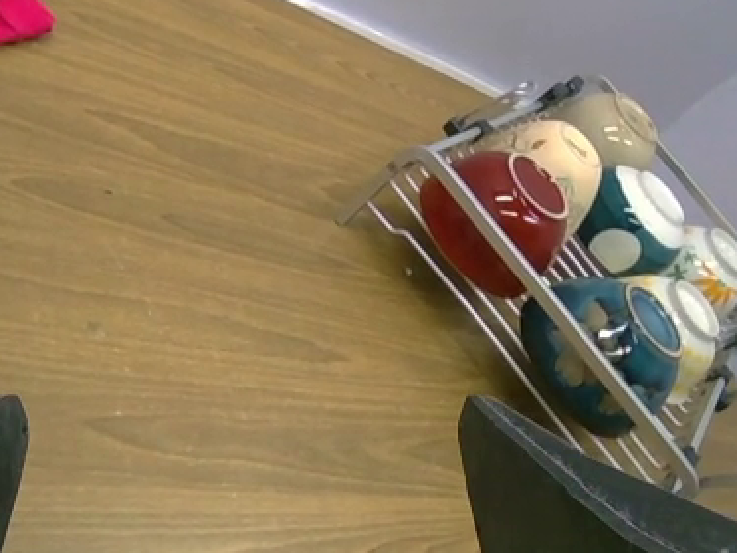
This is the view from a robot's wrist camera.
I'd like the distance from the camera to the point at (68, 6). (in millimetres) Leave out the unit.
534
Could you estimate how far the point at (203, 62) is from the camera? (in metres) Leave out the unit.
0.598
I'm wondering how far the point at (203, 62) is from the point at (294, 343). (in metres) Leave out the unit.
0.247
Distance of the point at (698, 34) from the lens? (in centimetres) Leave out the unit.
95.6
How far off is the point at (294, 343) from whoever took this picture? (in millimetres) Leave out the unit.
493
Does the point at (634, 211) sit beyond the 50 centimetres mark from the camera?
Yep
